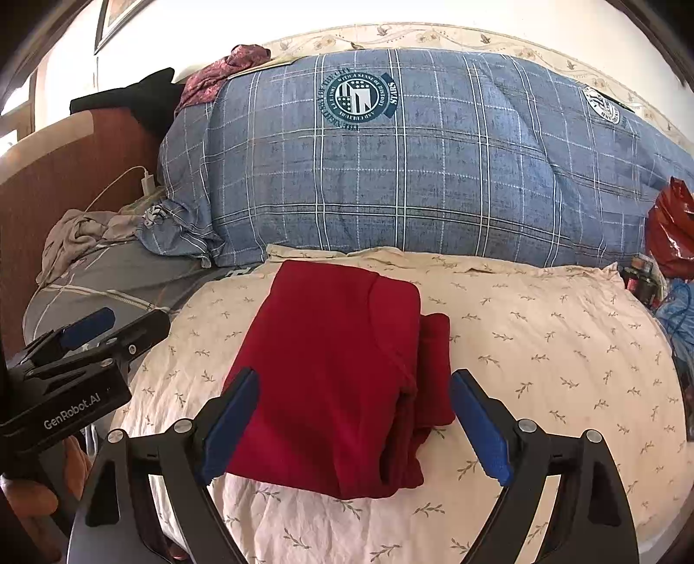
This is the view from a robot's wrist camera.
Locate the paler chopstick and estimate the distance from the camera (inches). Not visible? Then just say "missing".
missing
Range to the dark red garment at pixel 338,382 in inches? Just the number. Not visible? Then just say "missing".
7.7
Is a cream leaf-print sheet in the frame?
Yes.
